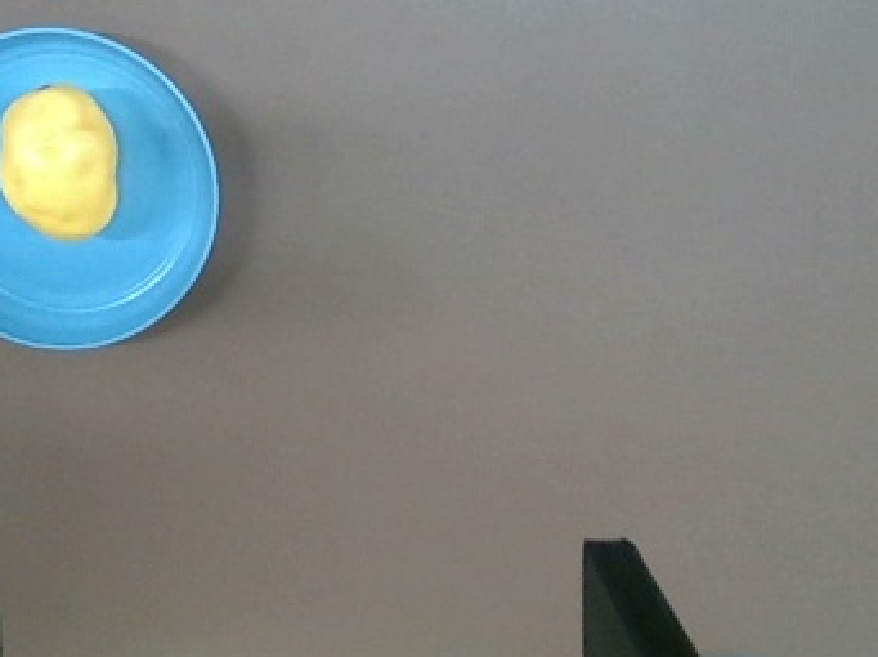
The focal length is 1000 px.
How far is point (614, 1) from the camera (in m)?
0.59
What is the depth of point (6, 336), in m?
0.61
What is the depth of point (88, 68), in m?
0.59
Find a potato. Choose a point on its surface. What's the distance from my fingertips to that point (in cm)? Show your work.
Where the fingertips would meet: pixel (290, 560), depth ≈ 16.4 cm
Potato: pixel (60, 158), depth ≈ 56.1 cm
Ahead = object depth − fingertip depth = 56.1 − 16.4 = 39.7 cm
Right of the fingertips ≈ -15.6 cm
Down from the fingertips ≈ -8.2 cm
Total distance = √(ahead² + right² + down²) = √(39.7² + (-15.6)² + (-8.2)²) = 43.4 cm
